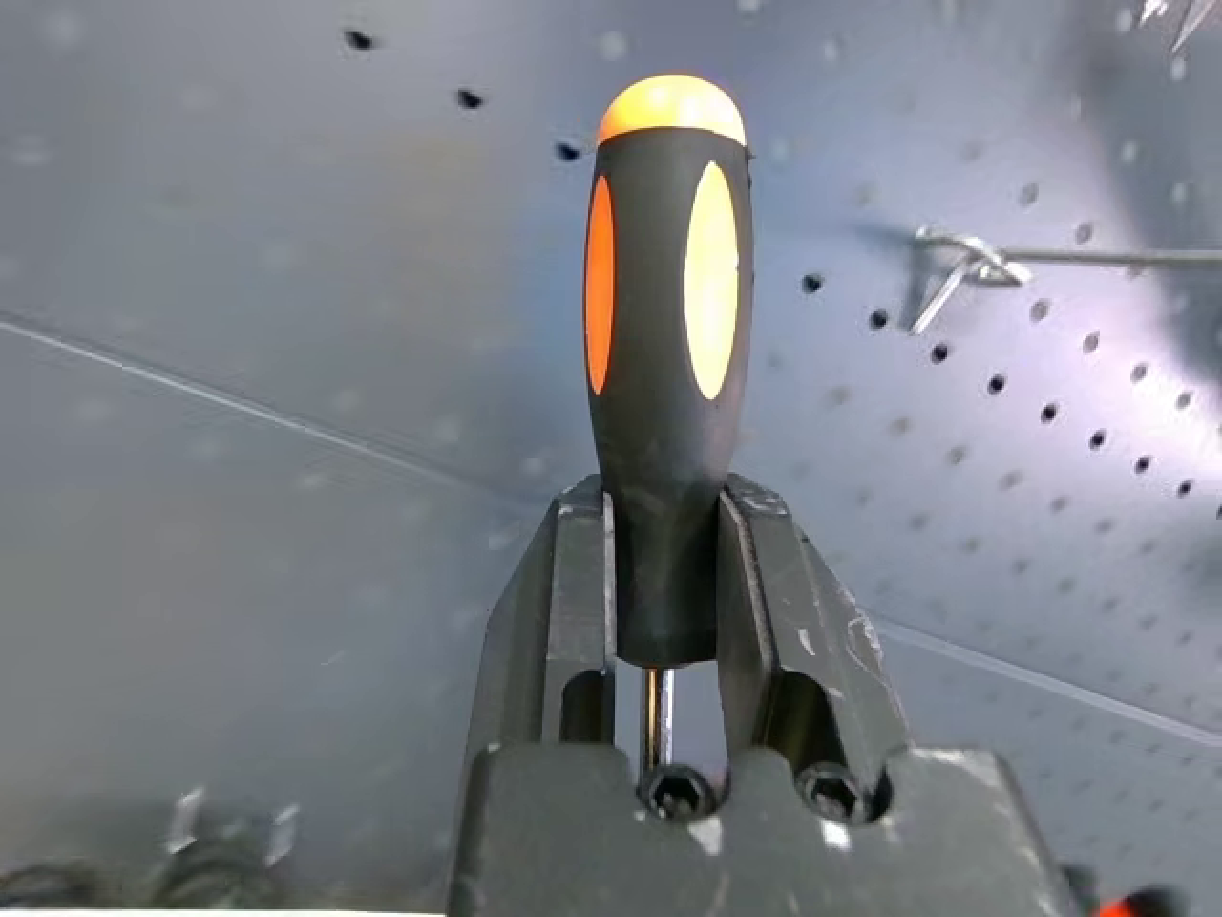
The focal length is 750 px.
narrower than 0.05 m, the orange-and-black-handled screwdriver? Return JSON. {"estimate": true}
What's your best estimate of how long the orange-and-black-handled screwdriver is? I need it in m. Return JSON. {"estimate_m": 0.087}
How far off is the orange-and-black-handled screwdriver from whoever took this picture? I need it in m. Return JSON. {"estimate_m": 0.106}
